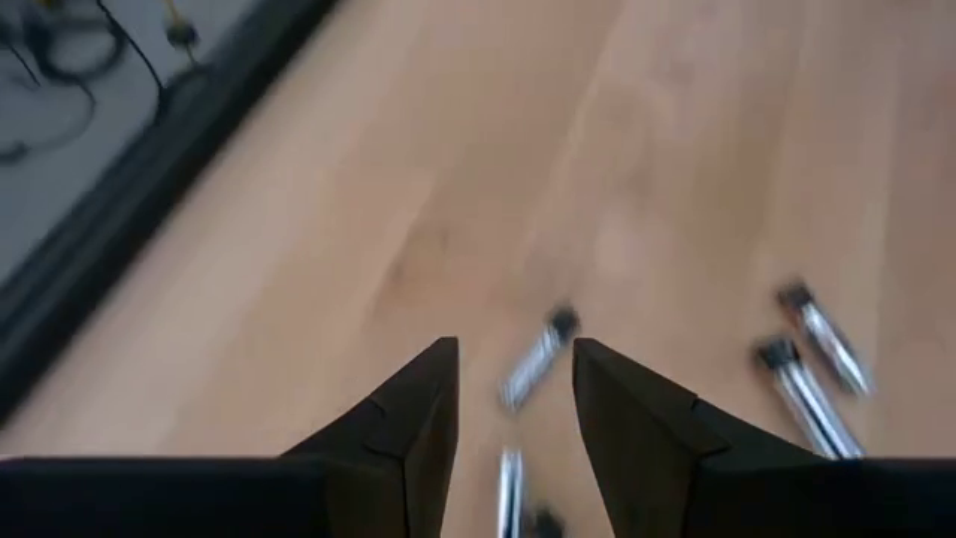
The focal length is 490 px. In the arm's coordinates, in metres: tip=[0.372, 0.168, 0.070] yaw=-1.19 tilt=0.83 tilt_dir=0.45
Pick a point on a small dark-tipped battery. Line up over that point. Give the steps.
Small dark-tipped battery: at (822, 331)
Where the gripper would land: (527, 422)
Offset right in the picture ≈ 0.109 m
Offset up in the picture ≈ 0.027 m
Picture right, in the arm's axes = (cos(yaw), sin(yaw)) = (cos(-1.19), sin(-1.19)) = (0.372, -0.928)
Picture up, in the arm's axes = (-sin(yaw), cos(yaw)) = (0.928, 0.372)
Move = offset right * picture right + offset up * picture up = 0.109 * (0.372, -0.928) + 0.027 * (0.928, 0.372) = (0.066, -0.091) m
Target = tip + move = (0.372, 0.168) + (0.066, -0.091) = (0.438, 0.077) m
Distance to move = sqrt(0.066^2 + (-0.091)^2) = 0.112 m
Lined up already (within 0.02 m)? 0.112 >= 0.02, so no
